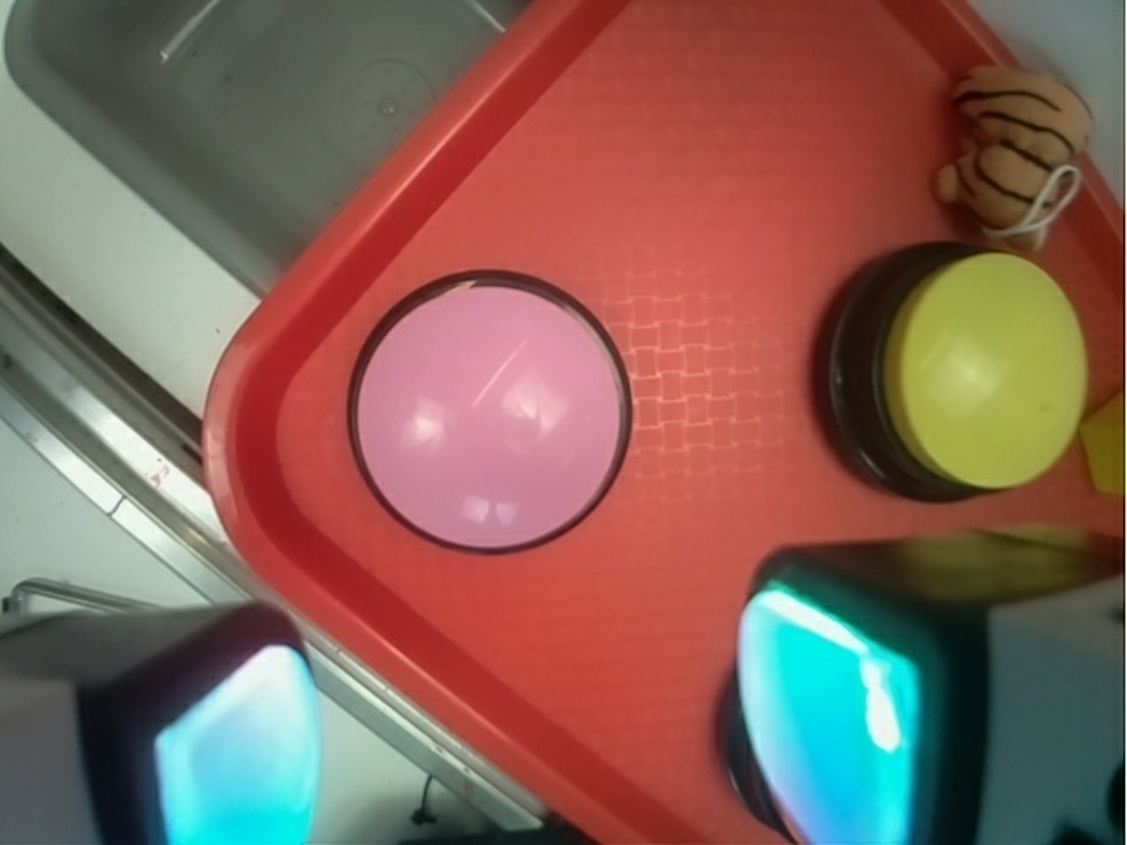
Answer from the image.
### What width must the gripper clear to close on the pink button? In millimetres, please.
74 millimeters

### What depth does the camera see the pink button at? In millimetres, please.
151 millimeters

